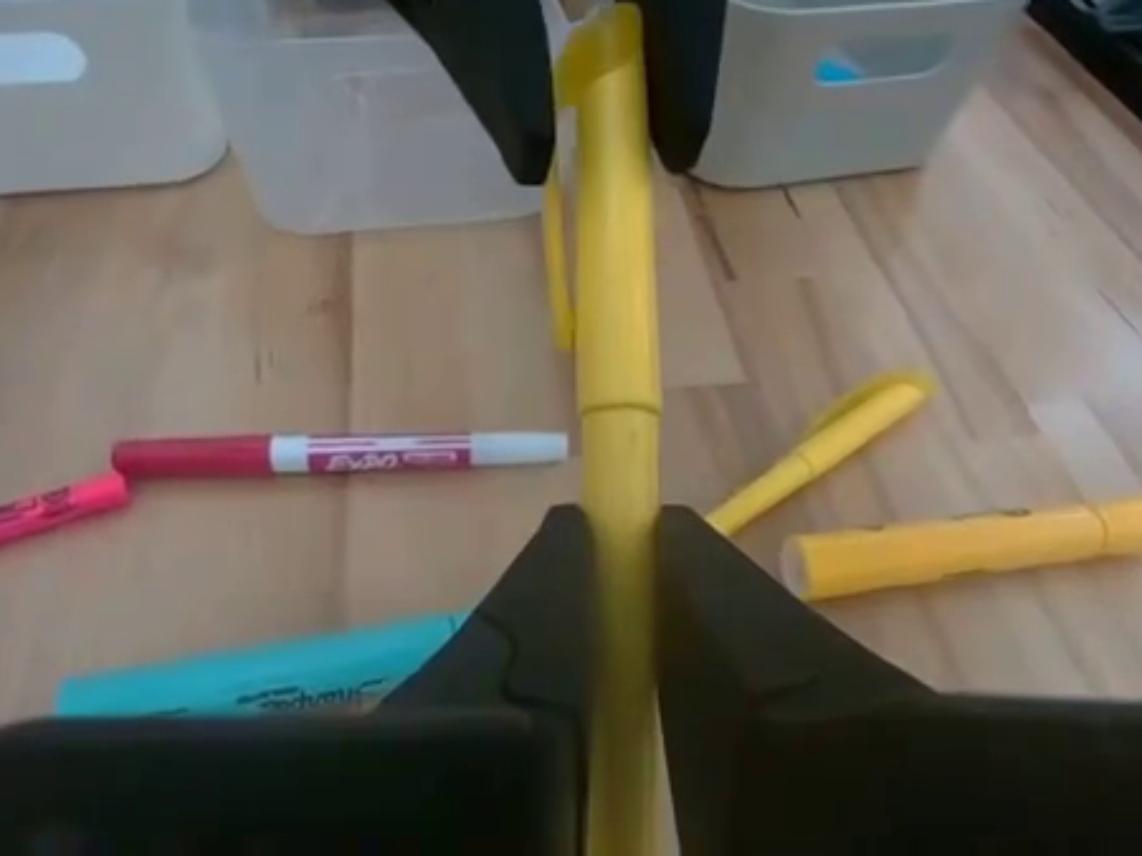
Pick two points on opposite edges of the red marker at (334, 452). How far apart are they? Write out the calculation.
Real size ≈ 13.5 cm
Edges: (112, 460), (565, 445)
Size in the image = √((565 - 112)² + (460 - 445)²) = 453 px
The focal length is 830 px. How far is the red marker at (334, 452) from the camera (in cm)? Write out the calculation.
Depth = focal length · real size / size in the image = 830 · 13.5 / 453 = 24.7 cm
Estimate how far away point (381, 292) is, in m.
0.303
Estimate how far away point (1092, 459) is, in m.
0.269
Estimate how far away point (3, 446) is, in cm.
25.2
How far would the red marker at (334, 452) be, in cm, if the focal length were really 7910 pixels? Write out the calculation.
Depth = focal length · real size / size in the image = 7910 · 13.5 / 453 = 235.7 cm
